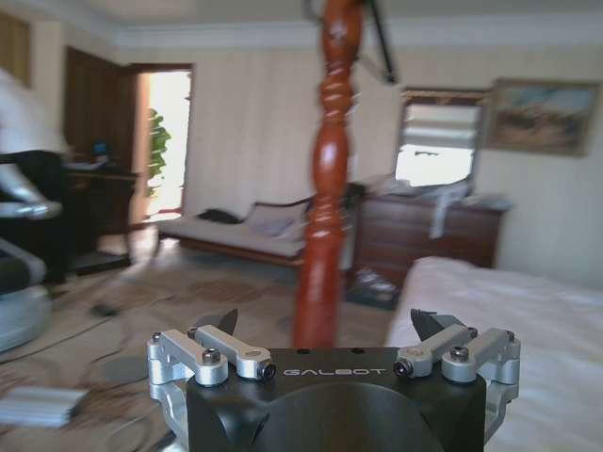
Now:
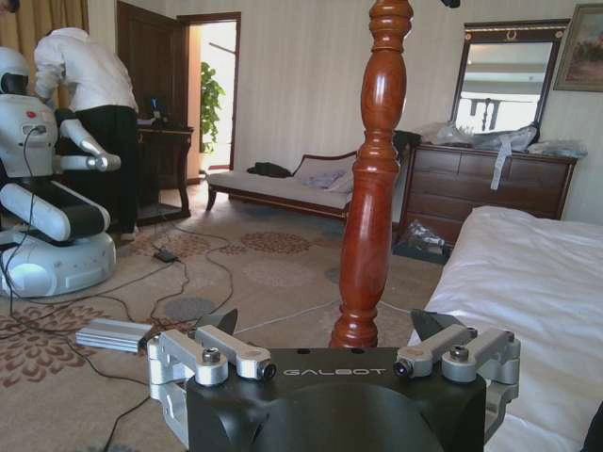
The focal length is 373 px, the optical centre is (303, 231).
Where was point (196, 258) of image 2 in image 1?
[138, 311]
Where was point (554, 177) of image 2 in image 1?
[487, 226]
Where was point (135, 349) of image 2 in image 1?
[62, 422]
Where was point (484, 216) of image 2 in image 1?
[428, 268]
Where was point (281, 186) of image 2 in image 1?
[231, 234]
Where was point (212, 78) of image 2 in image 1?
[160, 125]
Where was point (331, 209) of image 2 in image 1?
[282, 257]
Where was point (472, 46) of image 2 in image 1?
[410, 107]
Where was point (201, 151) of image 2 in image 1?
[146, 196]
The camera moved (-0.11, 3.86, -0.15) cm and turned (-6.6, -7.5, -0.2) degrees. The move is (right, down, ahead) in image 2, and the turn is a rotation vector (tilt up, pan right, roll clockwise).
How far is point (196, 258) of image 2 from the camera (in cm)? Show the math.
Match in image 1: (138, 311)
Lens distortion: small
Without the rotation = (138, 311) rotated by (6.6, 7.5, 0.2) degrees = (196, 264)
Disparity in y = 264 - 258 = 6 px, too small to triangulate
Depth by eye ≈ 242.4 cm
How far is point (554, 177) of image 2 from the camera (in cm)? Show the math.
Match in image 1: (487, 226)
Lens distortion: small
Without the rotation = (487, 226) rotated by (6.6, 7.5, 0.2) degrees = (554, 181)
Disparity in y = 181 - 177 = 4 px, too small to triangulate
Depth by eye ≈ 267.0 cm
